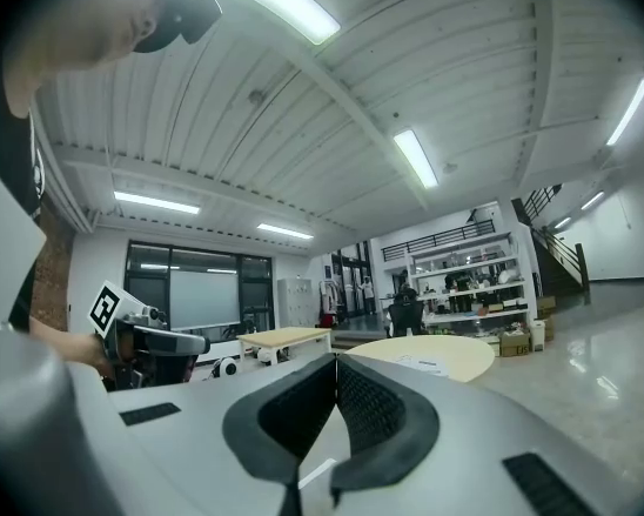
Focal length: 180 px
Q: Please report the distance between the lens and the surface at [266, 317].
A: Around 4.82 metres.
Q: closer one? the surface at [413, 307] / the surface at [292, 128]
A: The surface at [292, 128].
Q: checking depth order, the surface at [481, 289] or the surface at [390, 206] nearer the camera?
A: The surface at [481, 289].
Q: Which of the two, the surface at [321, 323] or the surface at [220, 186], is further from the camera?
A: The surface at [321, 323].
